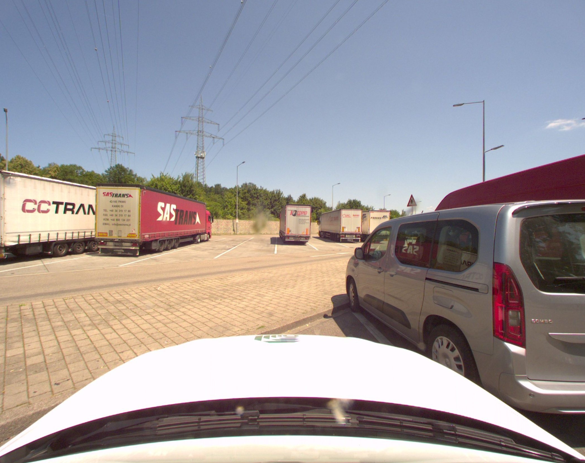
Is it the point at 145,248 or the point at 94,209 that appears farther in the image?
the point at 145,248

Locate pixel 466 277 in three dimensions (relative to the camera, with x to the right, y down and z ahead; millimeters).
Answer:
(1462, 390, 2433)

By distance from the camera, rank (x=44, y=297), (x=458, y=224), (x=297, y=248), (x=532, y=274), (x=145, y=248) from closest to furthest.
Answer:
(x=532, y=274) → (x=458, y=224) → (x=44, y=297) → (x=145, y=248) → (x=297, y=248)

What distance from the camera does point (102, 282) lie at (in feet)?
25.0

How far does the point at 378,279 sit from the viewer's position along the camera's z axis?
13.3ft

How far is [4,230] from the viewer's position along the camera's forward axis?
35.0ft

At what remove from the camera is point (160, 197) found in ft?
55.7

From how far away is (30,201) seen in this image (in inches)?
466

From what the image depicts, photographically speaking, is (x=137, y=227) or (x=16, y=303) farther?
(x=137, y=227)

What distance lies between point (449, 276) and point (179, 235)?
67.8ft

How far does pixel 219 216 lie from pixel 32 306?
44859 millimetres

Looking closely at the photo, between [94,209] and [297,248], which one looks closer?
[94,209]

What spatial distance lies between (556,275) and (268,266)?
9694 mm

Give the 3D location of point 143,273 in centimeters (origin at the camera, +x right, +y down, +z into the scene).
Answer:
(-555, 151, 964)

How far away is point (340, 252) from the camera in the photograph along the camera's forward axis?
19573 millimetres

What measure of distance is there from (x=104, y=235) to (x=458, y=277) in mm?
16819

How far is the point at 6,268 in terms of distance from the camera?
10413 mm

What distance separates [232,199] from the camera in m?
51.3

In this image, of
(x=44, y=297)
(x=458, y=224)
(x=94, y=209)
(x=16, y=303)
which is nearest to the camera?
(x=458, y=224)

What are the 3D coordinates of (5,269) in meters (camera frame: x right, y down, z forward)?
(-11.61, 1.50, 10.10)

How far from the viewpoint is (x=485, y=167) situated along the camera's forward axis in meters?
24.0

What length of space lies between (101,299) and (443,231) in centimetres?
615

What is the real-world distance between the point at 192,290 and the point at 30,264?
419 inches
